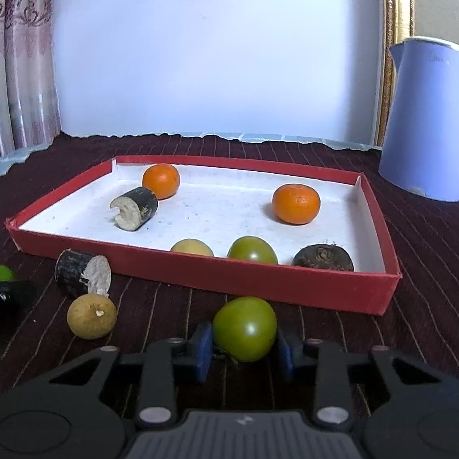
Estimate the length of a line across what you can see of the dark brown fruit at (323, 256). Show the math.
True size ≈ 3.8 cm
Endpoints: (296, 254), (351, 259)
Size in the image = √((351 - 296)² + (259 - 254)²) = 55 px
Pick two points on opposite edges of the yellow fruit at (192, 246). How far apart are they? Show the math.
True size ≈ 2.6 cm
Endpoints: (173, 245), (210, 248)
Size in the image = √((210 - 173)² + (248 - 245)²) = 37 px
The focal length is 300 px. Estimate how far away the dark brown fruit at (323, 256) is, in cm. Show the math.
Distance = focal length · true size / size in the image = 300 · 3.8 / 55 = 20.7 cm
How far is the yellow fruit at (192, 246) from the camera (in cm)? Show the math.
Distance = focal length · true size / size in the image = 300 · 2.6 / 37 = 21.1 cm
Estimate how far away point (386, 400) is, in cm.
6.1
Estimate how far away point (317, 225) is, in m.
0.279
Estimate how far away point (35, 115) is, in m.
0.948
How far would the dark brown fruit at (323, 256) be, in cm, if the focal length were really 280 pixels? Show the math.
Distance = focal length · true size / size in the image = 280 · 3.8 / 55 = 19.3 cm
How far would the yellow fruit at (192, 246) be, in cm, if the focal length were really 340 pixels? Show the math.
Distance = focal length · true size / size in the image = 340 · 2.6 / 37 = 23.9 cm
